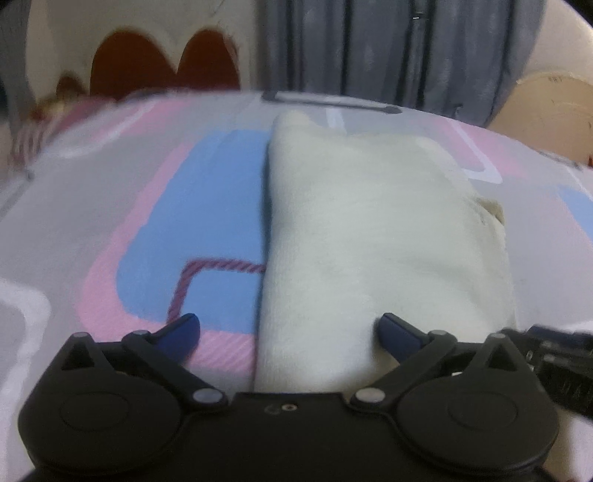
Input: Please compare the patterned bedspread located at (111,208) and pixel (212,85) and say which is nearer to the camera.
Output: the patterned bedspread located at (111,208)
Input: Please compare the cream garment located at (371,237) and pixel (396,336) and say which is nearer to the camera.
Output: pixel (396,336)
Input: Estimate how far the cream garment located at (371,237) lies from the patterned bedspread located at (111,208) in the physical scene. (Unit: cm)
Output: 22.3 centimeters
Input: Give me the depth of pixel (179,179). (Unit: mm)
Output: 248 millimeters
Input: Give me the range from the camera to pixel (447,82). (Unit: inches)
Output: 37.2 inches
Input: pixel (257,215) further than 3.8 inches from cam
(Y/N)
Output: Y
